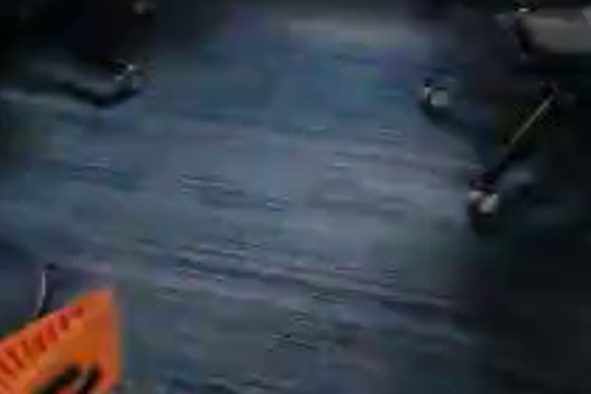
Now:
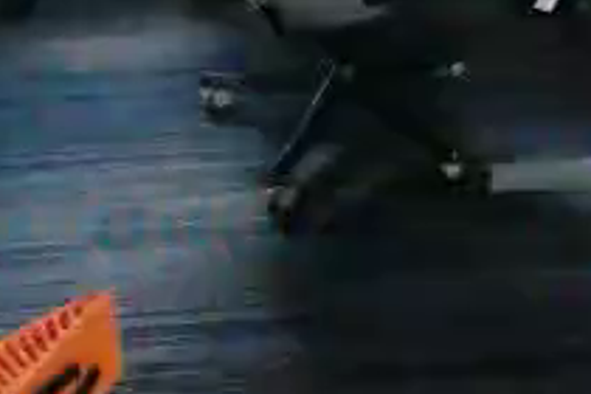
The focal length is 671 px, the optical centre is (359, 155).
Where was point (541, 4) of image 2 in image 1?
out of view
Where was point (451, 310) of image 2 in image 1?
out of view
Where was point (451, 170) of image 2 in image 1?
out of view
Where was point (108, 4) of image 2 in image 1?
out of view
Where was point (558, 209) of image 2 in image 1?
out of view
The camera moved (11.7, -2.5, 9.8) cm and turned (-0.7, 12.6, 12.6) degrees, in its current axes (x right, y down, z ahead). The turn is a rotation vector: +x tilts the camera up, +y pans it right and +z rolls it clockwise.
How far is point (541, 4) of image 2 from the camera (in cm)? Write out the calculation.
In image 1: out of view, so can't triangulate
Depth ≈ 189.0 cm
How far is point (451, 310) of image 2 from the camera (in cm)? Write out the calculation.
In image 1: out of view, so can't triangulate
Depth ≈ 116.9 cm
